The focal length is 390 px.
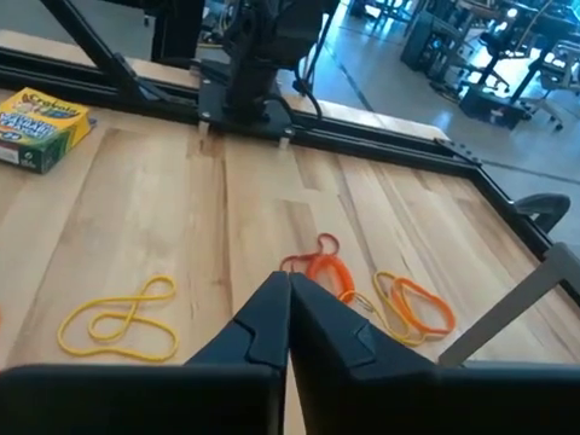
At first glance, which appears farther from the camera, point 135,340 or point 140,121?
point 140,121

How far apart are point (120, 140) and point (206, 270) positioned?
8.04 inches

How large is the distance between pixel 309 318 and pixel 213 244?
27.5cm

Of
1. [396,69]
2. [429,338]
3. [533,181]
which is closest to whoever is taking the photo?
[429,338]

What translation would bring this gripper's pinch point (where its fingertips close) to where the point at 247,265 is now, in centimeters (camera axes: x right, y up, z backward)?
(-3.9, -2.2, -22.7)

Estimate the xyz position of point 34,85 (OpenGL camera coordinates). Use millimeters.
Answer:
(-298, 155, -430)

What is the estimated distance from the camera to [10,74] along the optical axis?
0.421 meters

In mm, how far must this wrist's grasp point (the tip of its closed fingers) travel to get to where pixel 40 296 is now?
225

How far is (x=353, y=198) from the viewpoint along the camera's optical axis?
47.9 centimetres

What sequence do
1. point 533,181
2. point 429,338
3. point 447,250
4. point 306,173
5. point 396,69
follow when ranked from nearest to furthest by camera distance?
point 429,338, point 447,250, point 306,173, point 533,181, point 396,69

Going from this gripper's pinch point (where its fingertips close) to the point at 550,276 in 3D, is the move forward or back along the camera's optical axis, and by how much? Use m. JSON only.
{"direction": "forward", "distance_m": 0.134}

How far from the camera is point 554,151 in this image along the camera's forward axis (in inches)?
153.71

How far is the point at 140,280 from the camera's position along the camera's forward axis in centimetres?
28.9

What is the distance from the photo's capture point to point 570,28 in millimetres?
3841

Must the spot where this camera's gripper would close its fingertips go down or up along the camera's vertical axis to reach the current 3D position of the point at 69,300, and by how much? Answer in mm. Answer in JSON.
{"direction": "down", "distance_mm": 38}

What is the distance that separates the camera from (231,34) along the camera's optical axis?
459 millimetres

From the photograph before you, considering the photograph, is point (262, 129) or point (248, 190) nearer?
point (248, 190)

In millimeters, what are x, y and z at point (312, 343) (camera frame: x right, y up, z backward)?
(4, -25, -77)

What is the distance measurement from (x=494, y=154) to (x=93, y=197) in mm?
3606

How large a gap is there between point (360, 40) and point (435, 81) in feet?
3.745

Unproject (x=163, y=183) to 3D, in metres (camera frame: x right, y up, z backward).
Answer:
(-0.129, 0.035, -0.387)

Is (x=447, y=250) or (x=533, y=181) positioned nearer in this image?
(x=447, y=250)

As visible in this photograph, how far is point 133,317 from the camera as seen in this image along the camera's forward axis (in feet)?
0.865

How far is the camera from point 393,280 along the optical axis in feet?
1.254

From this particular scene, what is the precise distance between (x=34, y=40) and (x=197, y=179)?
1.218ft

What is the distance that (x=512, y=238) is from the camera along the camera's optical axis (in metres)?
0.524

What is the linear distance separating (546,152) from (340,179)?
13.362 feet
